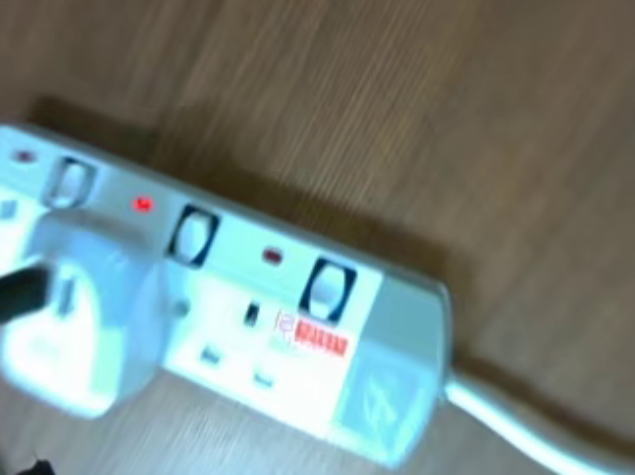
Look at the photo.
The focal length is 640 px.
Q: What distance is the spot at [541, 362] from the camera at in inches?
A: 8.8 inches
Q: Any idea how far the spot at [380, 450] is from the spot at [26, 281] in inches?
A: 5.2 inches
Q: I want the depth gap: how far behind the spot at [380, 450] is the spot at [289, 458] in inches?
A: 1.6 inches
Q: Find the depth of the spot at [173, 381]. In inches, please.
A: 11.0 inches
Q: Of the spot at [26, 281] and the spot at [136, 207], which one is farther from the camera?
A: the spot at [136, 207]
